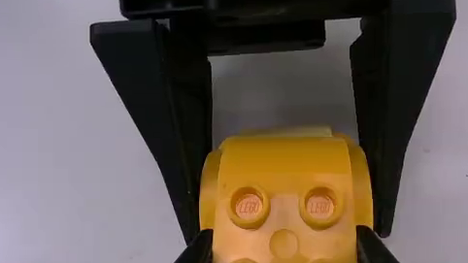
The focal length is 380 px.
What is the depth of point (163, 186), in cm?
15.6
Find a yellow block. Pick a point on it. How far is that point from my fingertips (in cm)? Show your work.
Where the fingertips would meet: at (290, 249), depth ≈ 9.5 cm
Yellow block: at (284, 197), depth ≈ 8.8 cm
Forward = object depth - fingertip depth = 8.8 - 9.5 = -0.7 cm
Right of the fingertips ≈ -0.1 cm
Down from the fingertips ≈ -1.5 cm
Total distance = √(forward² + right² + down²) = √((-0.7)² + (-0.1)² + (-1.5)²) = 1.7 cm
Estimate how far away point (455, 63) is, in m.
0.182
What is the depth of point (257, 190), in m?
0.086
